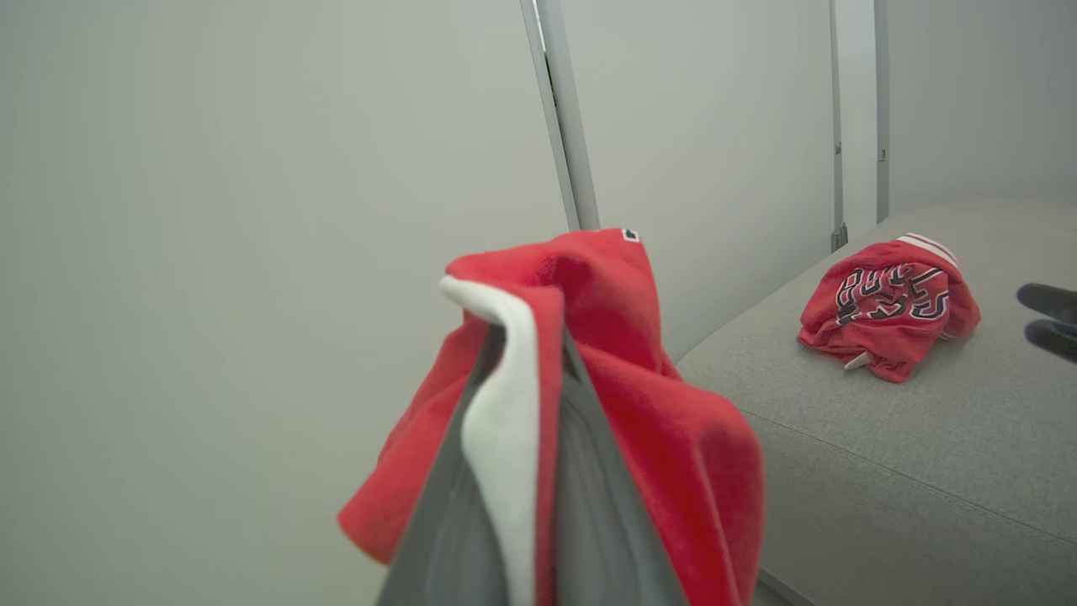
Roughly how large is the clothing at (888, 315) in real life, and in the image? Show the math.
Physical size ~ 14.2 cm
Edges: (847, 258), (921, 359)
Size in pixels = sqrt((921 - 847)**2 + (359 - 258)**2) = 125 px
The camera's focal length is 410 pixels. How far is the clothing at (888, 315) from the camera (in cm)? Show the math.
Depth = focal length * physical size / size in pixels = 410 * 14.2 / 125 = 46.6 cm
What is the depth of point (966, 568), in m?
0.322
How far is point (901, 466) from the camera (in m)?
0.376
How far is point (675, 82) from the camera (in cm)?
87.7
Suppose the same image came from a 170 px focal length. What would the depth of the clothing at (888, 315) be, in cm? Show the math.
Depth = focal length * physical size / size in pixels = 170 * 14.2 / 125 = 19.3 cm
